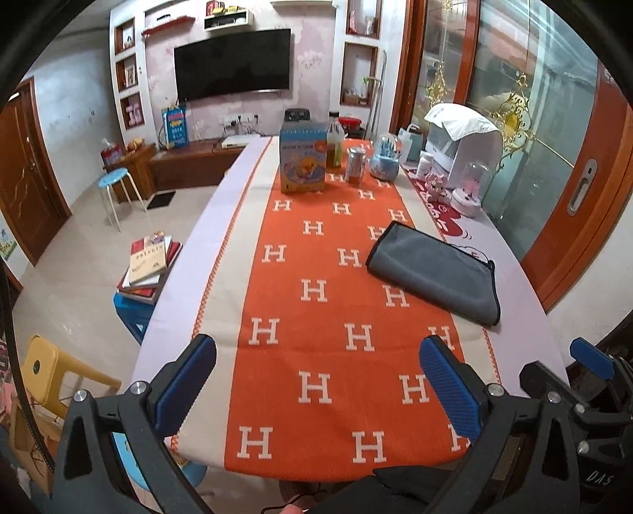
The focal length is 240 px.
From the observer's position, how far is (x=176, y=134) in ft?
6.24

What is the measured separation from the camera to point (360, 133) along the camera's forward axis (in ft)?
6.08

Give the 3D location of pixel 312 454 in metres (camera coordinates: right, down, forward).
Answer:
(-0.003, 0.240, 0.246)

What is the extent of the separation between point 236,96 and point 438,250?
7.475 ft

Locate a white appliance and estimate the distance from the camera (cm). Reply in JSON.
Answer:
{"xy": [463, 142], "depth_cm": 59.1}

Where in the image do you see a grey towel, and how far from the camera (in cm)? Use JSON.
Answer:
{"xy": [435, 273], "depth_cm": 45.8}

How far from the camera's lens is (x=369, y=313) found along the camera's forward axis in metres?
0.40

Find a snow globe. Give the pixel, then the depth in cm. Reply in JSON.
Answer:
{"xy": [386, 156], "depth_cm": 69.4}

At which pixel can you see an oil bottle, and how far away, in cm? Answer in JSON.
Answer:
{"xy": [334, 144], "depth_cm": 68.0}

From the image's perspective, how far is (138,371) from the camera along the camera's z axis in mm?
294

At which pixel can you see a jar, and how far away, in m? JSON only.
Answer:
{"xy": [355, 166], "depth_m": 0.644}

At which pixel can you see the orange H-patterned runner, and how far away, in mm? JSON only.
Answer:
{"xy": [317, 301], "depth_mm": 414}

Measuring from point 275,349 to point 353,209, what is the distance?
40.9 cm

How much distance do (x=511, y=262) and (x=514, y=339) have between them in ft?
0.87

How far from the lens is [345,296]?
0.42m

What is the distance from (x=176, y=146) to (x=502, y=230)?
8.961ft

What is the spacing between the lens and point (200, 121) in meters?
1.93

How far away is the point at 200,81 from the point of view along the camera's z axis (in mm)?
1576

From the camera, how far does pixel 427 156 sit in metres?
0.71

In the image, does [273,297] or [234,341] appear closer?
[234,341]

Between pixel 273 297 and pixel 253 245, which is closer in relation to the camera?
pixel 273 297

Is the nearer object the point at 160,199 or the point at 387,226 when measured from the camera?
the point at 387,226

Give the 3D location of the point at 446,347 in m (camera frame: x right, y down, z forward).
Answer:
(0.059, 0.036, 0.094)
